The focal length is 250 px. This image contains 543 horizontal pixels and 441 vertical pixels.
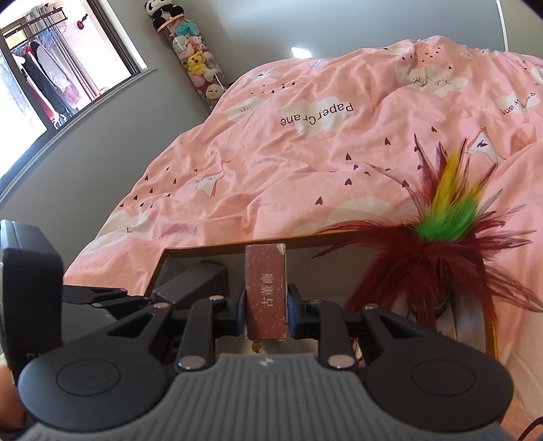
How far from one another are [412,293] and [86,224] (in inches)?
63.48

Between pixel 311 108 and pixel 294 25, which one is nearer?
pixel 311 108

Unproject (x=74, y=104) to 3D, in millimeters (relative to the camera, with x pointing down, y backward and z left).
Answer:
(-1098, -1565, 1718)

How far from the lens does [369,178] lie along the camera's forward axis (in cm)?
32.3

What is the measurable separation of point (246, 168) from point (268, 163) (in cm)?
5.7

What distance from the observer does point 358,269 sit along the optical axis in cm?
22.5

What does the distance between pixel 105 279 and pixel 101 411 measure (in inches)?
15.51

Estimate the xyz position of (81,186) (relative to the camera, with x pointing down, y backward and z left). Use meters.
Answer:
(-0.252, -1.199, 1.108)

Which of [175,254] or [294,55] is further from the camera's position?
[294,55]

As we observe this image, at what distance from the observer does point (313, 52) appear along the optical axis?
160.9 centimetres

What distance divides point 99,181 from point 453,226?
1.678 meters

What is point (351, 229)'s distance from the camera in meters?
0.191

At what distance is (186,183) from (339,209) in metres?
0.398

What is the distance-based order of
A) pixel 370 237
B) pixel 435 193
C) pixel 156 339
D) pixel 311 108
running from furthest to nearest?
pixel 311 108 > pixel 370 237 > pixel 435 193 > pixel 156 339

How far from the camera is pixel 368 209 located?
294mm

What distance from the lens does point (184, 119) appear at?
74.67 inches

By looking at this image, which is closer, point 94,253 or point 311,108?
point 94,253

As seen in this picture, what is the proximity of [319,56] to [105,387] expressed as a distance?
2140 millimetres

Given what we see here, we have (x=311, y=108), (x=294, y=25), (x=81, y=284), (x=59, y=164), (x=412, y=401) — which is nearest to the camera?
(x=412, y=401)

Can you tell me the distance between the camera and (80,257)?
424 mm

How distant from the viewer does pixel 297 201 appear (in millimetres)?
340

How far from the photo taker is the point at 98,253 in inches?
15.95

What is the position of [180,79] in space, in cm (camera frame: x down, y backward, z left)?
(-126.3, -180.5, 74.7)
